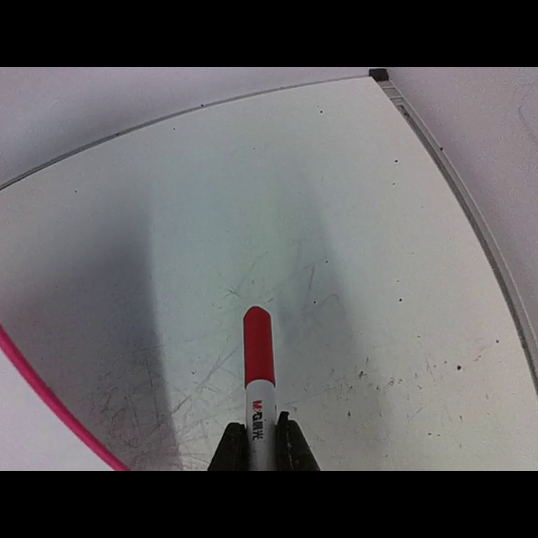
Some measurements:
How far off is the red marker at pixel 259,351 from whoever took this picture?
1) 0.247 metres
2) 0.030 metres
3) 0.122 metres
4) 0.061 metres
3
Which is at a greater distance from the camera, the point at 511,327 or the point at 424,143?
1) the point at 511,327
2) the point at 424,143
2
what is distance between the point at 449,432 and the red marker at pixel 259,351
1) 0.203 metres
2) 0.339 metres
1
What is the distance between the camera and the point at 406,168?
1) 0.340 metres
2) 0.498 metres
1
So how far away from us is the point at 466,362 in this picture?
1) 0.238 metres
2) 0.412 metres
1
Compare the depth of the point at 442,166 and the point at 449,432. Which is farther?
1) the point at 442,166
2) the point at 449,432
1
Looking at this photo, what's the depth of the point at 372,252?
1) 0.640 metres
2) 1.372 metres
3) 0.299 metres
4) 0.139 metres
3
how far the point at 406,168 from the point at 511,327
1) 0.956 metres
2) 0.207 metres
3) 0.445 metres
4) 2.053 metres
2
